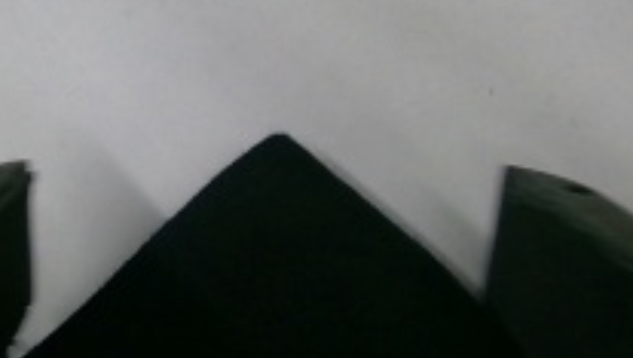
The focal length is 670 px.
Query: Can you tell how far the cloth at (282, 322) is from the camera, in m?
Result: 0.105 metres
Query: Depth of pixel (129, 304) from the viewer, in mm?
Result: 106 millimetres
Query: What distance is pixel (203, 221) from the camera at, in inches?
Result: 4.4 inches
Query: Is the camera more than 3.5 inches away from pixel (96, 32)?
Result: yes
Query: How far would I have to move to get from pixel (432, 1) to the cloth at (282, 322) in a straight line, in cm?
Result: 7.0 centimetres
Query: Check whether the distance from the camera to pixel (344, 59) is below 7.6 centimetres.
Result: no
